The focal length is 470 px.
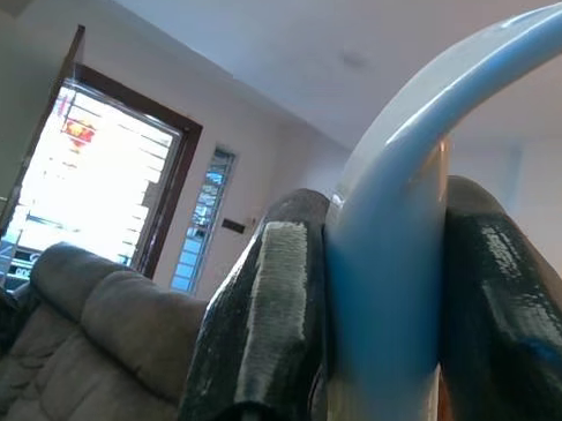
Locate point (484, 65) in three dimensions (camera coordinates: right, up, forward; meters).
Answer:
(0.027, 0.019, 0.060)

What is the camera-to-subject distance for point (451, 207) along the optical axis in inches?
2.92

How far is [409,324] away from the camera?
74mm

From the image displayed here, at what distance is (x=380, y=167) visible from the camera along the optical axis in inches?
2.61

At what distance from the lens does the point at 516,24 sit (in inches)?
2.45

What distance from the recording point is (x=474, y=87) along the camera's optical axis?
61 mm

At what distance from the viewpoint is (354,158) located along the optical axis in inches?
2.92

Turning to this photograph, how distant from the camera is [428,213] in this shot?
0.224 feet

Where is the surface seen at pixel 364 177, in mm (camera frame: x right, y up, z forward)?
(12, 5, 68)

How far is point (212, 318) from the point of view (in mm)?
65

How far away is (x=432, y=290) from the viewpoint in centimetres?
7.2

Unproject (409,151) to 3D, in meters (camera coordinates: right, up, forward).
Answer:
(0.018, 0.008, 0.064)
